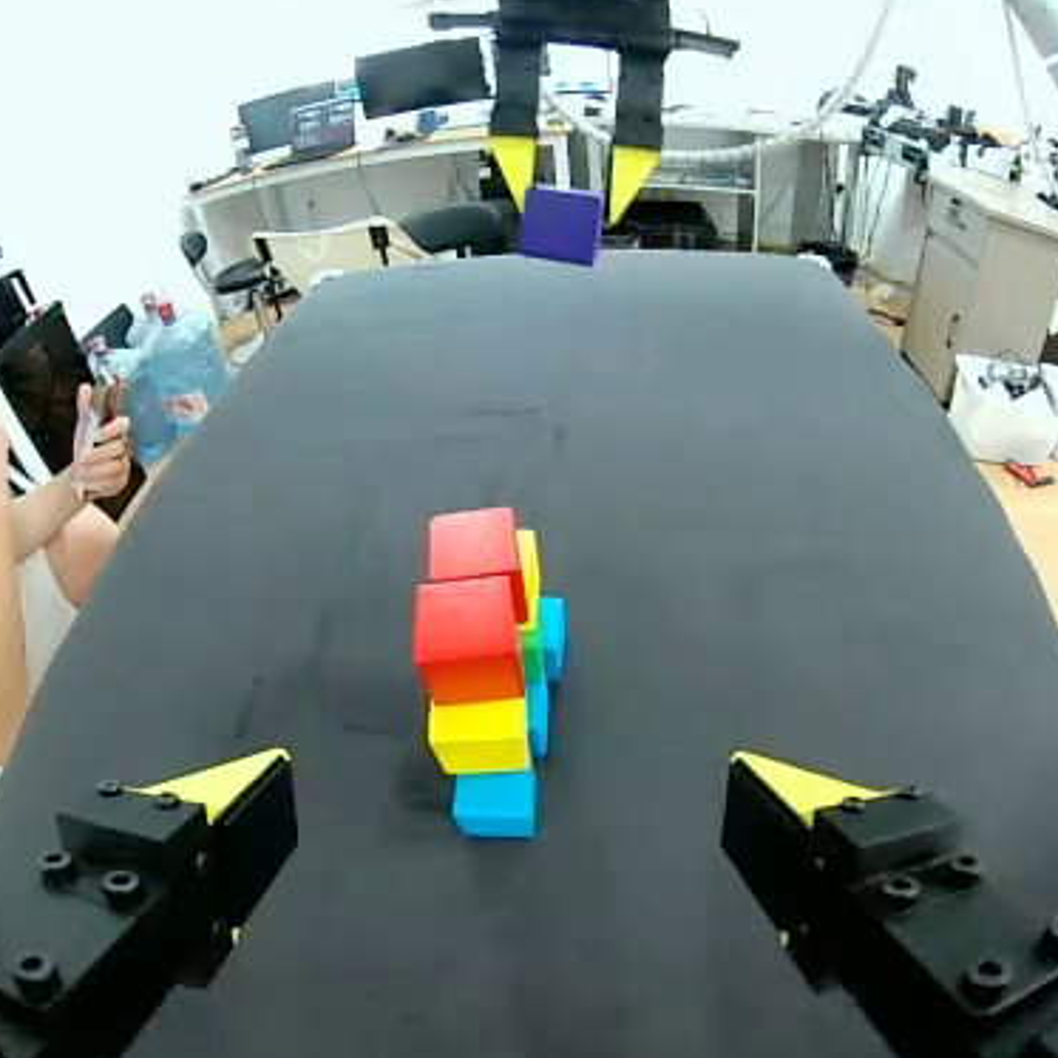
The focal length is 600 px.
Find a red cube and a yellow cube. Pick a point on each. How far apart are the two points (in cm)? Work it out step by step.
Red cube: at (469, 656), depth ≈ 17.5 cm
Yellow cube: at (483, 736), depth ≈ 18.5 cm
Offset across the image ≈ 2.9 cm
Depth offset = 18.5 - 17.5 = 1.0 cm
Straight-line distance = sqrt(offset across the image^2 + depth offset^2) = sqrt(2.9^2 + 1.0^2) = 3.1 cm
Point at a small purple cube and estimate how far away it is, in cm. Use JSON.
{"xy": [565, 219], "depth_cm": 20.9}
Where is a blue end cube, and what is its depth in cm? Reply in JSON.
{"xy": [494, 806], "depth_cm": 22.3}
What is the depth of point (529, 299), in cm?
61.0
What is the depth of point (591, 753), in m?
0.267
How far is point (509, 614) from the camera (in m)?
0.182
